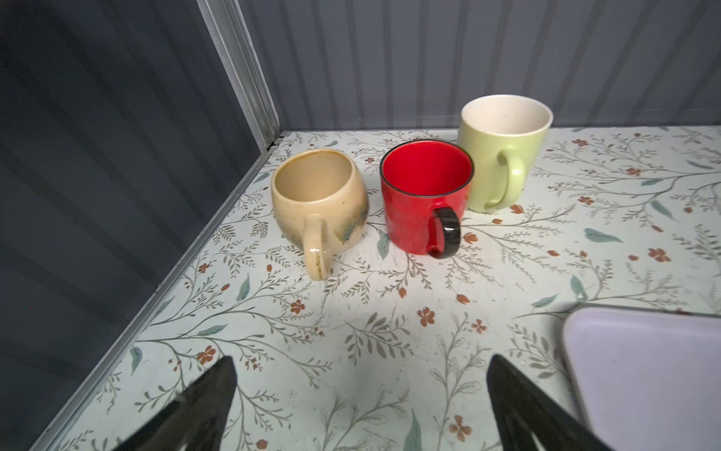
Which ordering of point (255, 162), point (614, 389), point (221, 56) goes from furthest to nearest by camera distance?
point (255, 162)
point (221, 56)
point (614, 389)

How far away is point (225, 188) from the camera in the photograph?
0.466 meters

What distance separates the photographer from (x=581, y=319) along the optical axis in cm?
21.0

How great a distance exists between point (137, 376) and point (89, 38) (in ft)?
1.082

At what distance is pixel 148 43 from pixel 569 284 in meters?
0.553

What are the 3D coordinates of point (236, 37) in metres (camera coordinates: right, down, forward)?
(-0.218, -0.309, 0.442)

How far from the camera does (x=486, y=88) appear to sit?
43.0 cm

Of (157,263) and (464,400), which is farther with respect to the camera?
(157,263)

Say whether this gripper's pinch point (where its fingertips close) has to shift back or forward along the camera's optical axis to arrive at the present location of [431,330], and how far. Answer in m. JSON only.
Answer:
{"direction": "forward", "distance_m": 0.134}

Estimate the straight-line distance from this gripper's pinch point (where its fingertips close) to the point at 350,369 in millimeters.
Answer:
137

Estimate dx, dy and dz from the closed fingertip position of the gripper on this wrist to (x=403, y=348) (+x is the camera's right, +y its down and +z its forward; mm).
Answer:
(38, 49, 126)

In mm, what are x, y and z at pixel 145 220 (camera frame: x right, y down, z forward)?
(-285, -7, 334)

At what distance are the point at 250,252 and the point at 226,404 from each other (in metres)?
0.245

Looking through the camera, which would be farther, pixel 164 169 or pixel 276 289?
pixel 164 169

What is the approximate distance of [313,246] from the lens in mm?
211

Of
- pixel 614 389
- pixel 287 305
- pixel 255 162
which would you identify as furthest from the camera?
pixel 255 162

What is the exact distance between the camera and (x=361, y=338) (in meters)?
0.230

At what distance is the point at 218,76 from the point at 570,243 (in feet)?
1.849

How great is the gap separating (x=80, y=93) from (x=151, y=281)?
215 mm

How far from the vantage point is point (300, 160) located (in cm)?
27.9

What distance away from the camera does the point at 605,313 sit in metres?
0.207

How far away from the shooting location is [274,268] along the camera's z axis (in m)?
0.295

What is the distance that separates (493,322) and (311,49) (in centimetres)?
47.9

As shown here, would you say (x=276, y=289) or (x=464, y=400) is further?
(x=276, y=289)

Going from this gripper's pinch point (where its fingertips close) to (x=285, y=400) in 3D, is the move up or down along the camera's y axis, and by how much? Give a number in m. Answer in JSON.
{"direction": "down", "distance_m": 0.082}

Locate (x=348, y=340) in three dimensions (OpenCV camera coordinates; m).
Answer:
(-0.012, 0.098, 0.231)

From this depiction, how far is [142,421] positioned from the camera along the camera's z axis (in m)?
0.207
